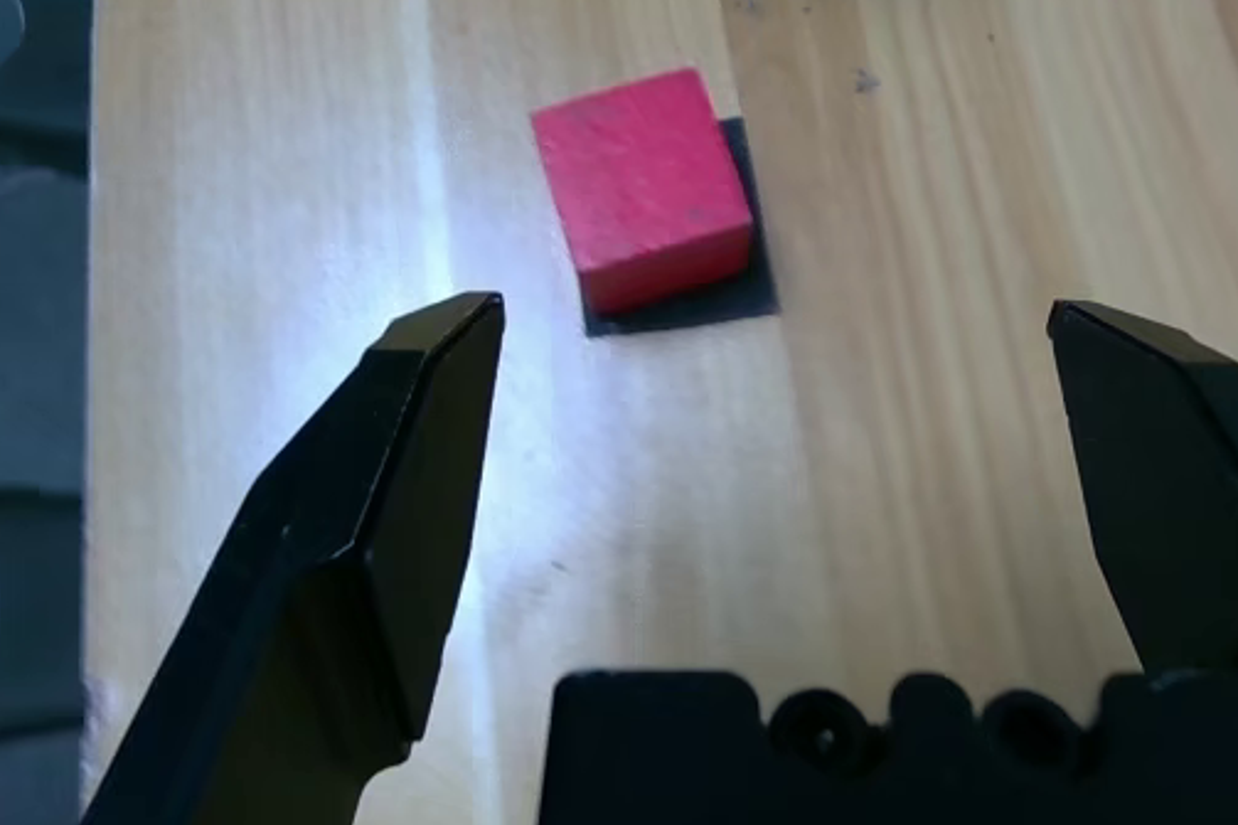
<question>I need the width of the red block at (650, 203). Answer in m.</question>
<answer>The red block at (650, 203) is approximately 0.041m in width.</answer>
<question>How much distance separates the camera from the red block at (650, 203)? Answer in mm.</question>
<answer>In camera coordinates, the red block at (650, 203) has a depth of 219mm.</answer>
